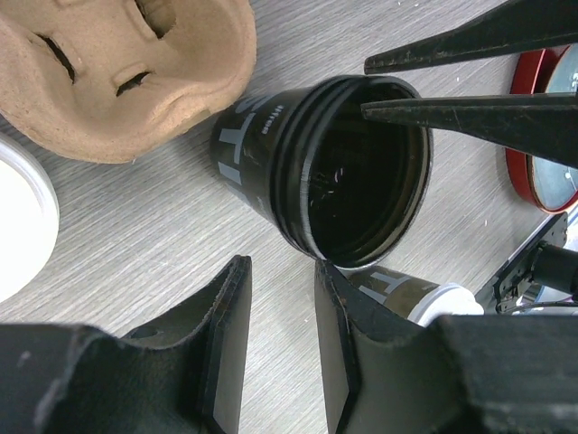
I'm trying to figure out if the point at x=410, y=259 or the point at x=516, y=268 is closer to the camera. Which?
(A) the point at x=516, y=268 (B) the point at x=410, y=259
Answer:
(B) the point at x=410, y=259
Camera-wise, the point at x=52, y=231 or the point at x=162, y=174, which is closer?
(A) the point at x=52, y=231 (B) the point at x=162, y=174
Answer:
(A) the point at x=52, y=231
I'd like to know the distance between the point at x=323, y=210 and the point at x=360, y=224.
(A) 2 cm (B) 4 cm (C) 1 cm
Answer:
(A) 2 cm
Estimate depth: the point at x=172, y=281.
(A) 10 cm (B) 38 cm (C) 15 cm (D) 24 cm
Answer:
(D) 24 cm
How far do you reckon the point at x=162, y=174 is from the point at x=516, y=268?
(A) 52 cm (B) 24 cm
Answer:
(A) 52 cm
